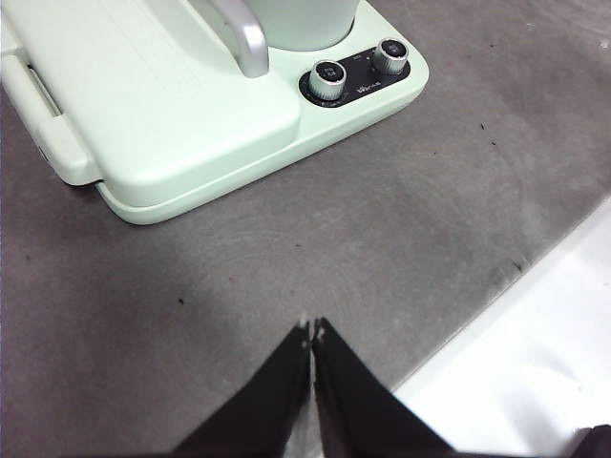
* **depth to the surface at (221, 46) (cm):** 36.6
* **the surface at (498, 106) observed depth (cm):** 54.5
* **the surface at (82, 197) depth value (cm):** 37.4
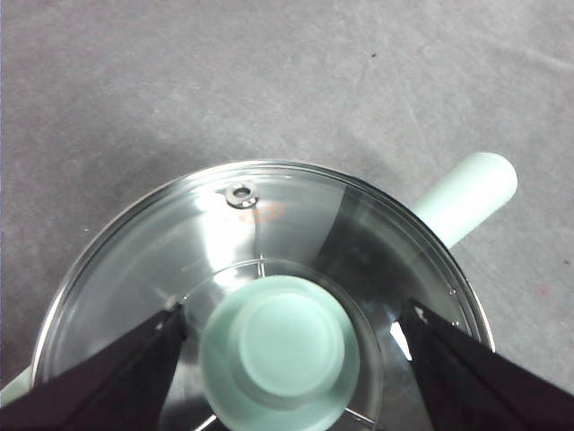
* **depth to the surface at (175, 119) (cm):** 34.4
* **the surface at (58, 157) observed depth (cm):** 32.0
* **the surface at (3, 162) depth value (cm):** 31.4
